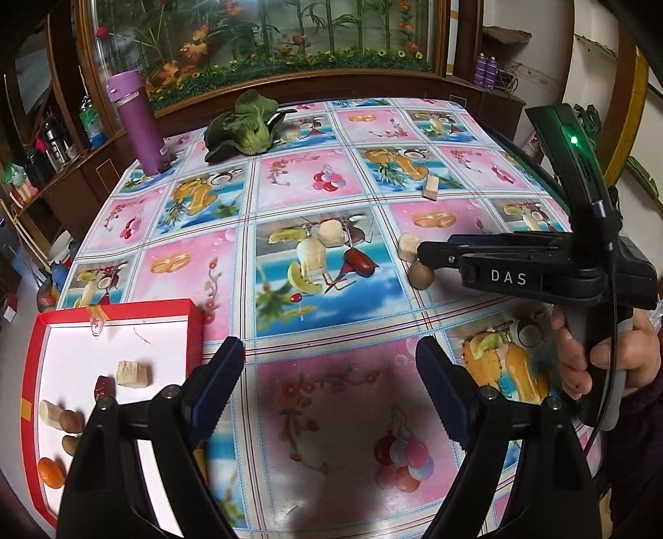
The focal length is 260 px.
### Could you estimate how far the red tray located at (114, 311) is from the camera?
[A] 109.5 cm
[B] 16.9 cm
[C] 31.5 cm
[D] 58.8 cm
[B]

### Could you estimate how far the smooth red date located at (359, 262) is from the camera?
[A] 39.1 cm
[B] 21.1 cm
[B]

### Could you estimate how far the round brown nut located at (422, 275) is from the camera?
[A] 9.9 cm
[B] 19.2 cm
[B]

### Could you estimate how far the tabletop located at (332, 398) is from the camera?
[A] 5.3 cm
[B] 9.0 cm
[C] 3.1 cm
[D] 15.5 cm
[D]

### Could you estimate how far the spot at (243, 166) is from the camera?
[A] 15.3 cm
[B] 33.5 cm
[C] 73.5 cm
[B]

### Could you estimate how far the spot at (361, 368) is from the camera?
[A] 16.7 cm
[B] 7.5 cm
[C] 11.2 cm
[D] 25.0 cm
[A]

